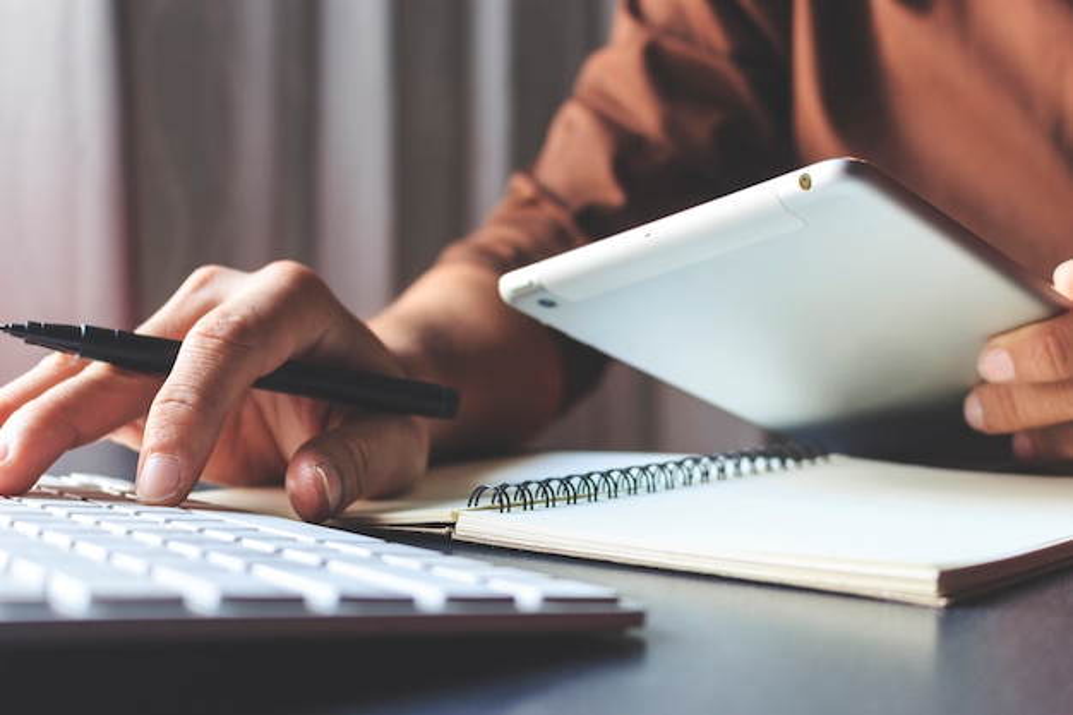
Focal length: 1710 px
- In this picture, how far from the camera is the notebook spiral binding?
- The notebook spiral binding appears at a camera distance of 24.9 inches.
